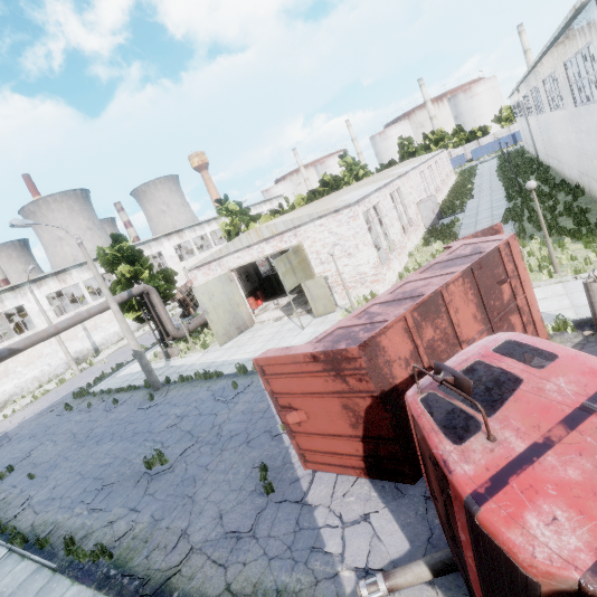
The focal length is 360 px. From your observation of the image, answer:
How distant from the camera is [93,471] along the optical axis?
1346 centimetres

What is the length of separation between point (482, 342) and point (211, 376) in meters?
14.6

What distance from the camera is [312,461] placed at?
868cm

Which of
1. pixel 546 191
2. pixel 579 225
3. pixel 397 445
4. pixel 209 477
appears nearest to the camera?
pixel 397 445

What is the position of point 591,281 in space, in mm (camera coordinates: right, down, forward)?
(6981, -436, 8777)

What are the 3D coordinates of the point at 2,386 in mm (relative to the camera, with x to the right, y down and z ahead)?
(-26362, 7765, 31422)

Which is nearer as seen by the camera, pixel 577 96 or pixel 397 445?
pixel 397 445

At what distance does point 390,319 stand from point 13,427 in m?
28.6

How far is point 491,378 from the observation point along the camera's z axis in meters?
5.28

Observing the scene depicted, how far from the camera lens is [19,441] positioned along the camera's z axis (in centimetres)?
2083

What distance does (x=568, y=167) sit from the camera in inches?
923

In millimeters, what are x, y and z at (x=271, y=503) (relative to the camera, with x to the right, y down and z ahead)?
(-640, 4641, 8399)

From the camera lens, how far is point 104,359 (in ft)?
107

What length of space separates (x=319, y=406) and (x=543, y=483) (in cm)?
501

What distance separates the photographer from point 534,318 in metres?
9.31

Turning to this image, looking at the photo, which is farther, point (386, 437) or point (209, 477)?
point (209, 477)

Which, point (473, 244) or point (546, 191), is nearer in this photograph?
point (473, 244)

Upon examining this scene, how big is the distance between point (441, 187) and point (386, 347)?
4078 centimetres

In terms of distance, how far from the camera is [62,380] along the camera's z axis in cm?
3180

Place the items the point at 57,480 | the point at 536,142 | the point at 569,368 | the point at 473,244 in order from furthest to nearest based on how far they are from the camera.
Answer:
1. the point at 536,142
2. the point at 57,480
3. the point at 473,244
4. the point at 569,368

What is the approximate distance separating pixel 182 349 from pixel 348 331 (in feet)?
67.0

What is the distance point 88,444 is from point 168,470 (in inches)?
280

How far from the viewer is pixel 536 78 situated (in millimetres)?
24805
